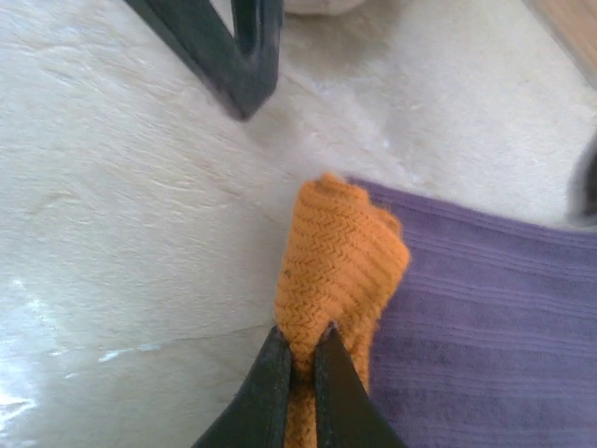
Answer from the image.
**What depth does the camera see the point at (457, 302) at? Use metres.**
~0.116 meters

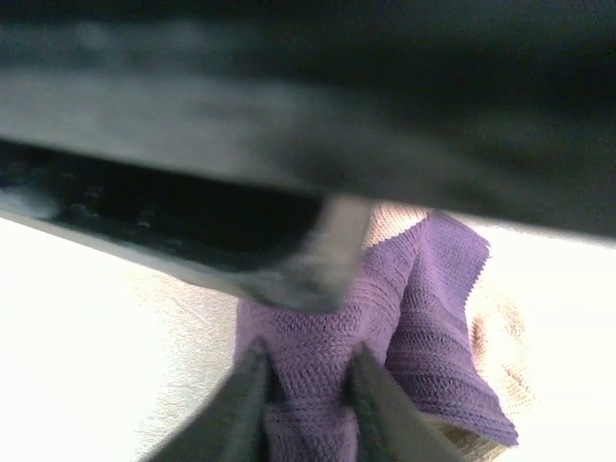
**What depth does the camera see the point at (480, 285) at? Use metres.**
~0.147 meters

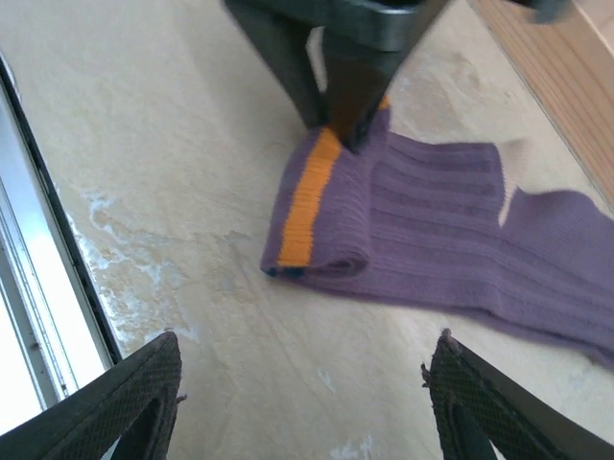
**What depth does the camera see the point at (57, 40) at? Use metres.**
~0.155 meters

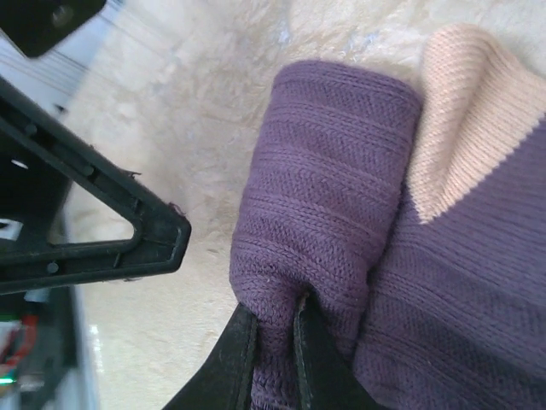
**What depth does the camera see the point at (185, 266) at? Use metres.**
~0.165 meters

